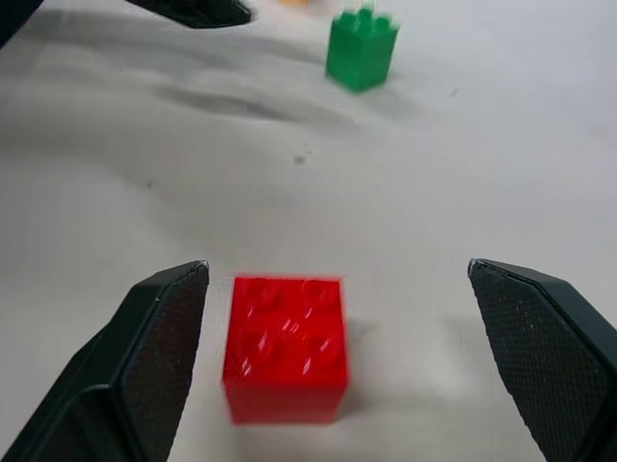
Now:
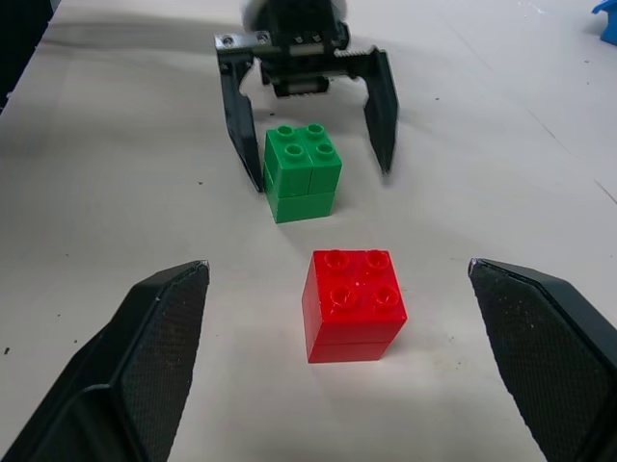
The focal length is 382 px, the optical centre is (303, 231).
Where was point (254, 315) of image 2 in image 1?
hidden
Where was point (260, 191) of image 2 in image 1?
moved
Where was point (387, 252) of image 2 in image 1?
moved
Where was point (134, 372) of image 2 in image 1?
on the gripper
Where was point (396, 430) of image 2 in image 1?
out of view
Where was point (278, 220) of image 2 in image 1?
moved
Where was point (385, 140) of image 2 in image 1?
moved
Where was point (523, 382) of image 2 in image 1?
on the gripper
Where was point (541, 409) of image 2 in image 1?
on the gripper
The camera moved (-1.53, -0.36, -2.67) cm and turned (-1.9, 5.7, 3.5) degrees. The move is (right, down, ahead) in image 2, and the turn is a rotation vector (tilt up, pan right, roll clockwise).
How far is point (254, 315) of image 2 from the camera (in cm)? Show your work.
In image 1: hidden, so can't triangulate
Depth ≈ 16.5 cm
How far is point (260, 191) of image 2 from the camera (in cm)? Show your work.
In image 1: it moved, so can't triangulate
Depth ≈ 21.0 cm
